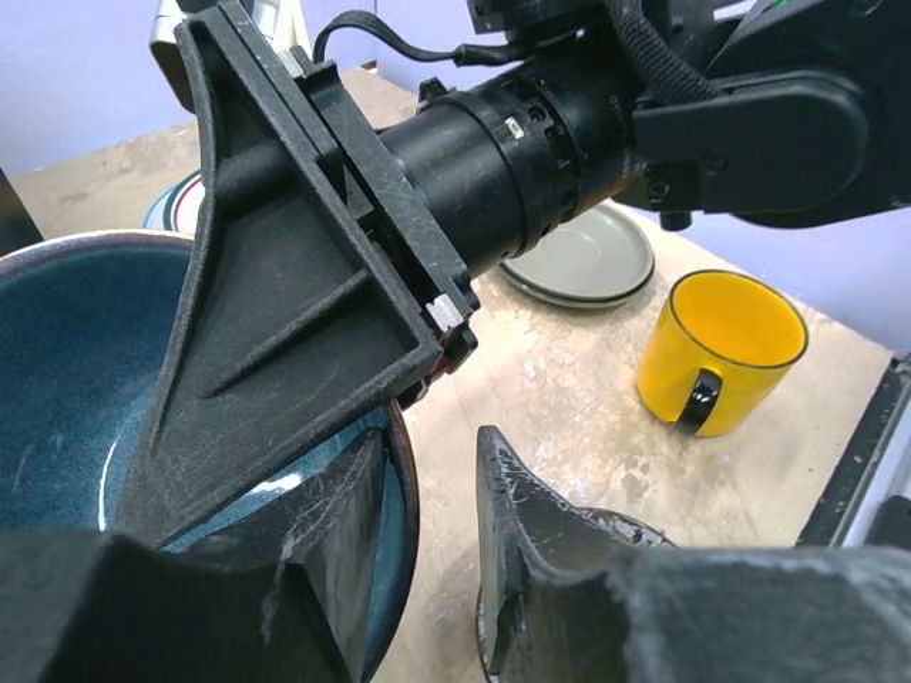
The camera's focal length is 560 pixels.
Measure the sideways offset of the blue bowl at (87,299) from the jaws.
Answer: 9.7 centimeters left.
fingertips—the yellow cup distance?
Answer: Around 32.3 centimeters.
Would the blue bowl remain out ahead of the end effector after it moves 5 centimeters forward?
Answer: No.
